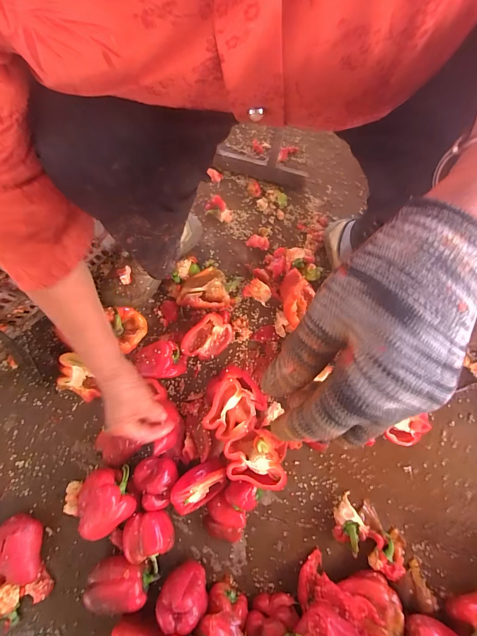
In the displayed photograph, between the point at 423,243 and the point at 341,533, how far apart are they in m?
0.623

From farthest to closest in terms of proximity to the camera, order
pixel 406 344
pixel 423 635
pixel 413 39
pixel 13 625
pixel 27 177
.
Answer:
pixel 13 625 > pixel 423 635 > pixel 27 177 > pixel 413 39 > pixel 406 344

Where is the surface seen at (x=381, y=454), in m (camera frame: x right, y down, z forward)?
(0.281, 0.269, 0.623)

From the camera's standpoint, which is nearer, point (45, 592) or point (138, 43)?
point (138, 43)

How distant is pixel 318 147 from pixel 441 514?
0.807 meters

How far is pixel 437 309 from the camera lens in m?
0.128

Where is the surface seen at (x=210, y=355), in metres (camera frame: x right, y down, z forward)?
(-0.057, 0.078, 0.650)

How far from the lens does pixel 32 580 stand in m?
0.562

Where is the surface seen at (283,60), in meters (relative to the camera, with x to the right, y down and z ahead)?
(0.025, -0.144, 0.176)

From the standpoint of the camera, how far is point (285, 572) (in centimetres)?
58.7

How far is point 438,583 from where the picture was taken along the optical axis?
58.5cm

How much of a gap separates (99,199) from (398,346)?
24.7 centimetres

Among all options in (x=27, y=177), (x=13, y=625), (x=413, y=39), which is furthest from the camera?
(x=13, y=625)

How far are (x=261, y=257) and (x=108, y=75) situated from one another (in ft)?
1.679

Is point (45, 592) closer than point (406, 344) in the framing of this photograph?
No

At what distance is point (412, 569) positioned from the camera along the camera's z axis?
1.901ft

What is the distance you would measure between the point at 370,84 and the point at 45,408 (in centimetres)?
73.2

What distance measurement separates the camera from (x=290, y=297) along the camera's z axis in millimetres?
601

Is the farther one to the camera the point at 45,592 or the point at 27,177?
the point at 45,592

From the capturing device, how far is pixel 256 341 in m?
0.649

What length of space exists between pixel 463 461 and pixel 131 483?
0.639m

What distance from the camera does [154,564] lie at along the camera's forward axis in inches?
22.14

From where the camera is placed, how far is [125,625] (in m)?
0.515
